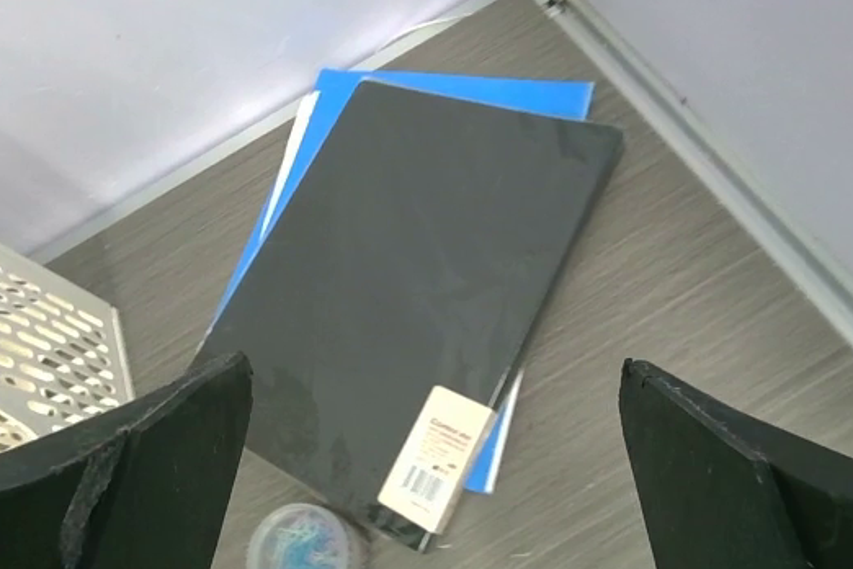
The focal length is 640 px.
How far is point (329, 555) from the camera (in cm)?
36.3
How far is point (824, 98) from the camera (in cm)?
36.8
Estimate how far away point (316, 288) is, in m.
0.47
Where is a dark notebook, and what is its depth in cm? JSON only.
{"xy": [401, 278], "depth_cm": 45.2}
